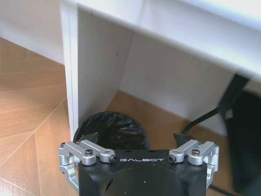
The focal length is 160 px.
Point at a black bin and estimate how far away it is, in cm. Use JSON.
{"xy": [112, 131], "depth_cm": 66.0}
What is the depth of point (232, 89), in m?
0.51
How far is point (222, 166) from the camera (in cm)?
91.1
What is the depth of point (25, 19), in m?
0.98
